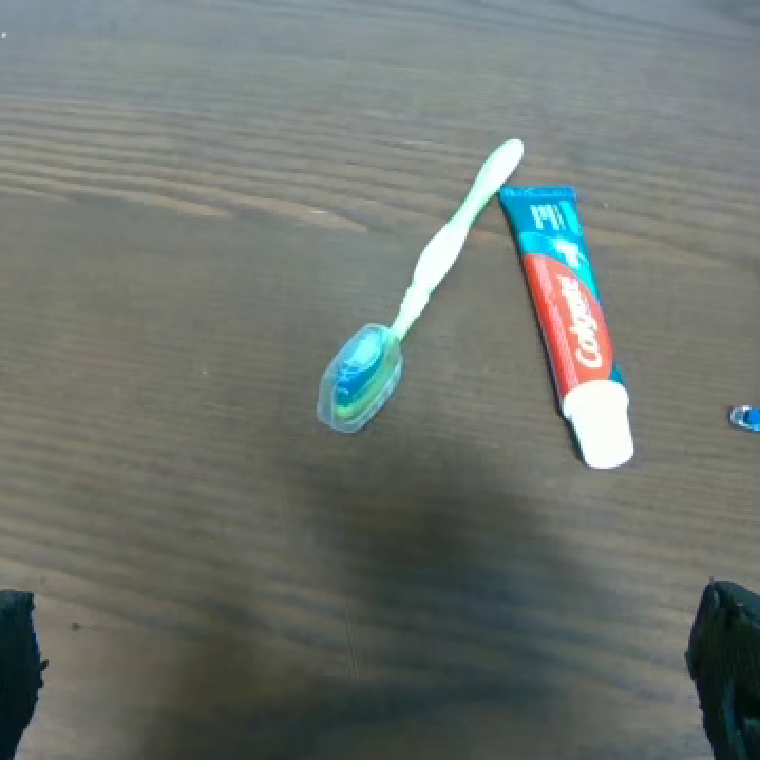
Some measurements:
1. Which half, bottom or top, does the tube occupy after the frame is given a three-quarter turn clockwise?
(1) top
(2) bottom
1
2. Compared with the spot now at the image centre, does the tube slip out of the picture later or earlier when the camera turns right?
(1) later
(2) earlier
1
